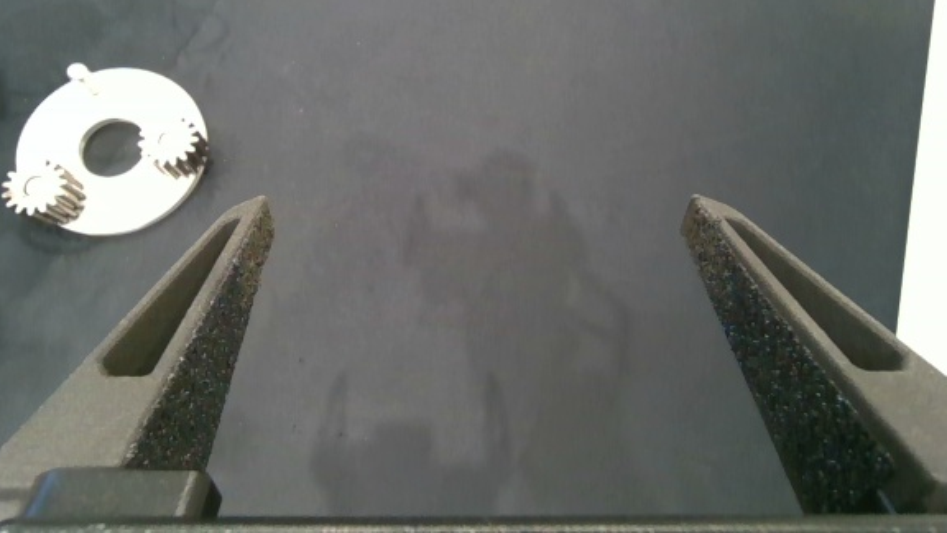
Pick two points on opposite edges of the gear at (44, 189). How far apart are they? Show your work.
Real size ~ 3.9 cm
Edge pixels: (36, 217), (52, 163)
Size in pixels = sqrt((52 - 36)**2 + (217 - 163)**2) = 56 px
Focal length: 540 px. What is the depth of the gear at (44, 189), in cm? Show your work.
Depth = focal length * real size / size in pixels = 540 * 3.9 / 56 = 37.6 cm
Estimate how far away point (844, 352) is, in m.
0.084
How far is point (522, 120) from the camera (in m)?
0.443
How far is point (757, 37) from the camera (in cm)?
48.2
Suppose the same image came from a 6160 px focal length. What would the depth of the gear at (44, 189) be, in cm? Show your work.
Depth = focal length * real size / size in pixels = 6160 * 3.9 / 56 = 429.0 cm
